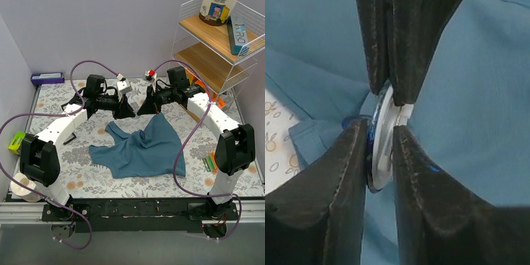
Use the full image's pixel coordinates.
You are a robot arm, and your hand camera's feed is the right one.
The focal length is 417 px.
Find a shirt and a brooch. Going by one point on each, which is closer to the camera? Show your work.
Shirt: at (508, 78), depth ≈ 39.2 cm
Brooch: at (384, 126), depth ≈ 13.7 cm
Depths: 13.7 < 39.2
Closer: brooch
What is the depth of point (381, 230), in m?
0.28
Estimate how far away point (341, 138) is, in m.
0.12
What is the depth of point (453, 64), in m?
0.39
